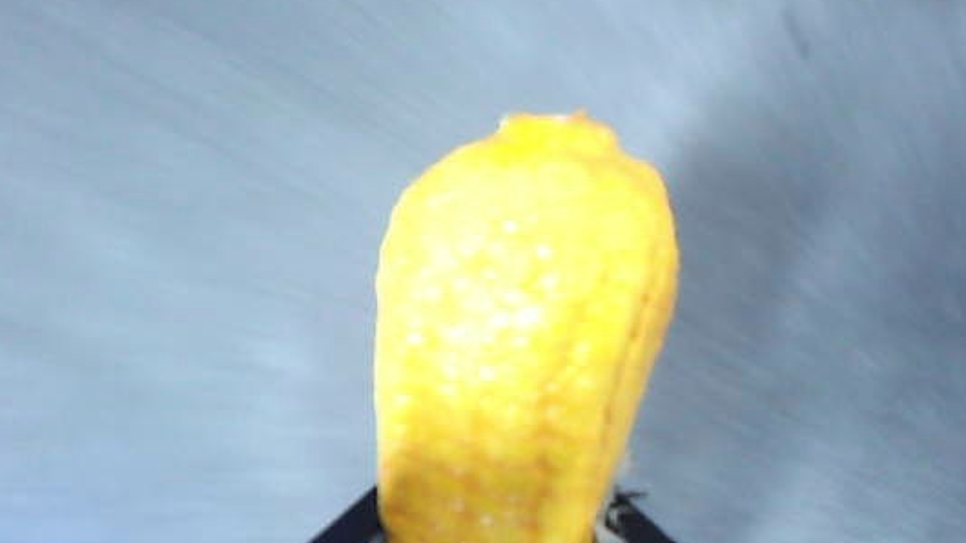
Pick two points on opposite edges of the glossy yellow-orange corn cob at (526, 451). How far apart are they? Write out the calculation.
Physical size ≈ 3.4 cm
Opposite edges: (380, 450), (620, 453)
Apparent size = √((620 - 380)² + (453 - 450)²) = 240 px
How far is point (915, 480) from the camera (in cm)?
21.4
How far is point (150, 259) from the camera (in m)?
0.229
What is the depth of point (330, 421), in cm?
22.7
